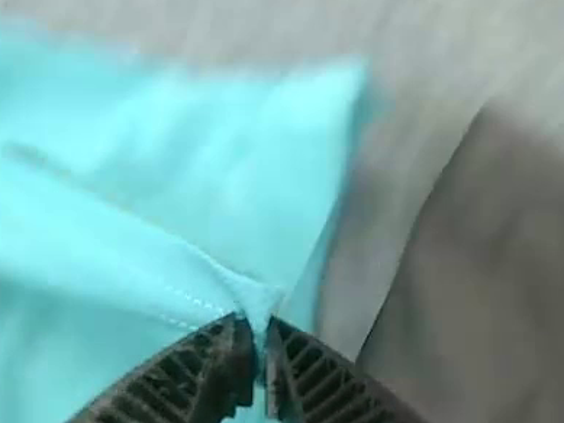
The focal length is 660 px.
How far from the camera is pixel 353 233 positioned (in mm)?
271

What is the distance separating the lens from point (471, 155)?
0.274 metres

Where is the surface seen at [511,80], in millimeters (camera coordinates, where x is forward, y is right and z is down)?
(275, 96, -55)

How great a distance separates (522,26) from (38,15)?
0.195 meters

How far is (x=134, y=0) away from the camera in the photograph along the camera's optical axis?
26.3cm

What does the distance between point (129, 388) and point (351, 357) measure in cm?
17.9

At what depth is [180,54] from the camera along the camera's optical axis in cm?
26.5

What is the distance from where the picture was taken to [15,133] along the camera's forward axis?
0.813 ft

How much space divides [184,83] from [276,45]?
0.040 m

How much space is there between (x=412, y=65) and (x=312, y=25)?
0.145ft

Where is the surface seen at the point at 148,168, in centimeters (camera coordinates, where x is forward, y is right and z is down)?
(24.9, -5.0, -1.6)

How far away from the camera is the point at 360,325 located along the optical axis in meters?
0.272

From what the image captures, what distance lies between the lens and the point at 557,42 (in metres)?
0.277

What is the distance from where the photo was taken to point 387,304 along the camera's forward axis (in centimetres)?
27.0

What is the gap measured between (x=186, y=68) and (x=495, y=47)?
12.7cm

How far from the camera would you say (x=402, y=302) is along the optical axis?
0.886 ft

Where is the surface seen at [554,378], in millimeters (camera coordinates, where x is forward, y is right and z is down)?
(270, 113, 69)

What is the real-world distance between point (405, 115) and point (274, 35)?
62mm
